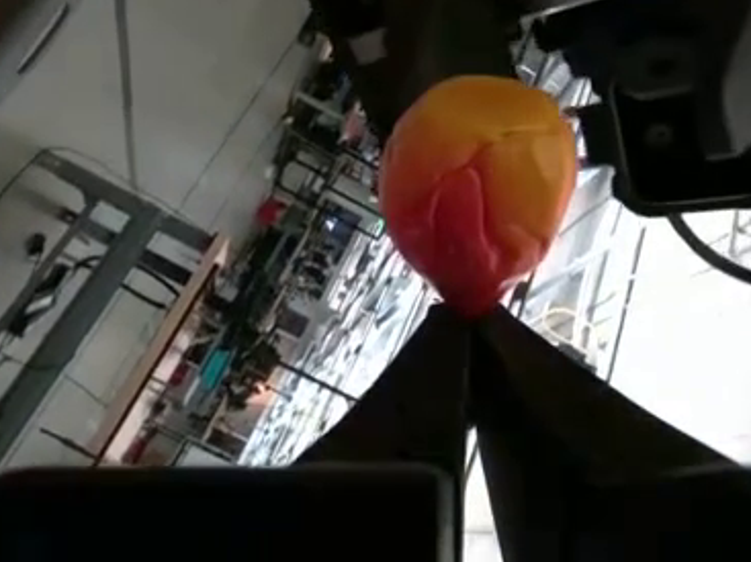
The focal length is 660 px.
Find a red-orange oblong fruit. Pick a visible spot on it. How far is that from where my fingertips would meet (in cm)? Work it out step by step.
Where the fingertips would meet: pixel (462, 328), depth ≈ 10.9 cm
Red-orange oblong fruit: pixel (477, 182), depth ≈ 10.1 cm
Ahead = object depth - fingertip depth = 10.1 - 10.9 = -0.8 cm
Right of the fingertips ≈ 0.2 cm
Down from the fingertips ≈ -2.4 cm
Total distance = sqrt(ahead^2 + right^2 + down^2) = sqrt((-0.8)^2 + 0.2^2 + (-2.4)^2) = 2.5 cm
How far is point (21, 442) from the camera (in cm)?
222.0
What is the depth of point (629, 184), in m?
0.21
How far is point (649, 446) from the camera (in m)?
0.06
